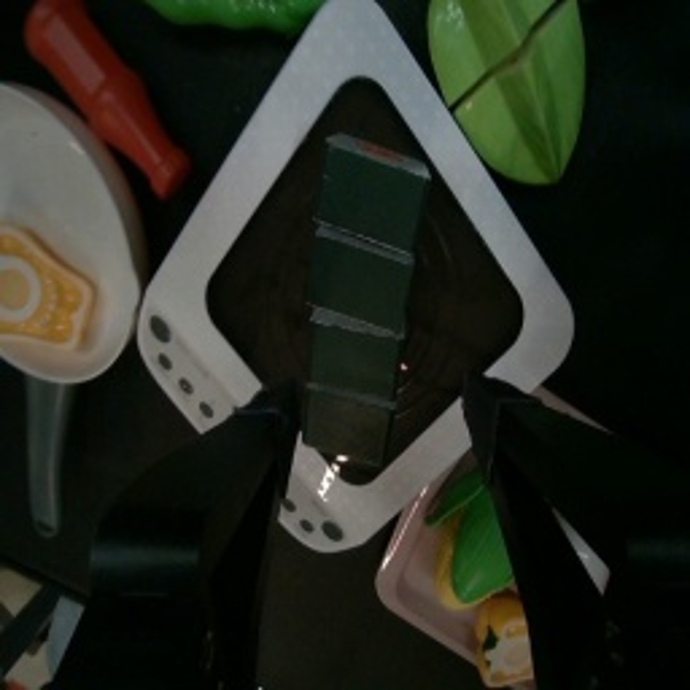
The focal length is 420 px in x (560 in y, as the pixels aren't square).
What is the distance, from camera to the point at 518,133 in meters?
0.179

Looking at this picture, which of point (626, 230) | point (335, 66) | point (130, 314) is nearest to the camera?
point (335, 66)

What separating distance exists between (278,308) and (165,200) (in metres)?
0.085

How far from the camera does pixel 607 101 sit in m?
0.198

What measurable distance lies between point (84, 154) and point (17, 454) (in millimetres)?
226

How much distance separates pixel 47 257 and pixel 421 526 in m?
0.272

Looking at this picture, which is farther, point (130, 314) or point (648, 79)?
point (130, 314)

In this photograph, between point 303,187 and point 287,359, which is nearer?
point 303,187

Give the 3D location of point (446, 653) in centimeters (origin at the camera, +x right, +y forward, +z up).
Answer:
(7.9, 32.8, -18.0)

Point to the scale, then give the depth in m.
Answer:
(200, 324), 0.237 m

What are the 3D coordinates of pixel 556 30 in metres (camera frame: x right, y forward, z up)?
(0.083, 0.164, 0.093)

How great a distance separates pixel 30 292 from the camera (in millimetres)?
257

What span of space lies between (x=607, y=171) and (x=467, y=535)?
16.6 centimetres

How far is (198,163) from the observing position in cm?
23.8

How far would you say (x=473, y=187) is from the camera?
0.191 meters

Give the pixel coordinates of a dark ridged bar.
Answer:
[359,284]

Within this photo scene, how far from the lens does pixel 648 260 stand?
217 mm

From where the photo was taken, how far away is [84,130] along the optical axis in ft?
0.695

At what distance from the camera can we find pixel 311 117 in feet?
0.634
